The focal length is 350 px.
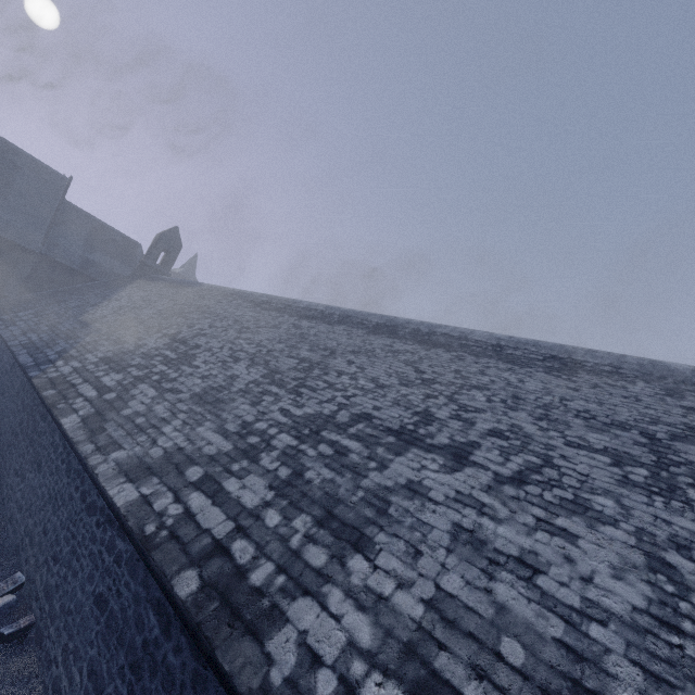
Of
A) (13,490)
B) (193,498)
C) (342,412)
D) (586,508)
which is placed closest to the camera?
(586,508)

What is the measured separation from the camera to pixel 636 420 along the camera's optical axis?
240 inches

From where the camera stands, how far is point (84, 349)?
472 inches

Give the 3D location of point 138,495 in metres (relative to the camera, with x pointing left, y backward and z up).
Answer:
(3.26, -5.42, -2.31)

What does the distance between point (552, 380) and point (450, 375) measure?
84.9 inches

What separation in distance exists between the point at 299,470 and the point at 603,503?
13.9ft

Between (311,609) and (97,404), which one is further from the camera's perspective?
(97,404)

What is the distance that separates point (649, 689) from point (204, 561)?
14.8ft

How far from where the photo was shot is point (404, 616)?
11.6 ft

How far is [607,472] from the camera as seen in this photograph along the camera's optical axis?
502cm

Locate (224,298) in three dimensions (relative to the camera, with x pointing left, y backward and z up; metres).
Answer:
(6.20, -17.48, 2.49)

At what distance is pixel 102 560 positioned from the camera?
5.29 meters

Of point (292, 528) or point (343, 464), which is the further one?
point (343, 464)

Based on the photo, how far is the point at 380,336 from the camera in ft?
37.0

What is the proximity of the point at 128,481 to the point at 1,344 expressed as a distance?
47.9 feet

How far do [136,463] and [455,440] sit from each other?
5.63m

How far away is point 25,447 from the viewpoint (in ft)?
28.9

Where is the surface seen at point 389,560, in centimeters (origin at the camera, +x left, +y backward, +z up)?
(-49, -408, -251)

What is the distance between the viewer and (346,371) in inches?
352

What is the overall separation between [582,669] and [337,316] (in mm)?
11196

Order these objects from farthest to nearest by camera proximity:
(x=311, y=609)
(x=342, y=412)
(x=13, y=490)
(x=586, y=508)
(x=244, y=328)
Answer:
(x=244, y=328) → (x=13, y=490) → (x=342, y=412) → (x=586, y=508) → (x=311, y=609)

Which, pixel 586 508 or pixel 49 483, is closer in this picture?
pixel 586 508

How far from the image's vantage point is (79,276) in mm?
24938
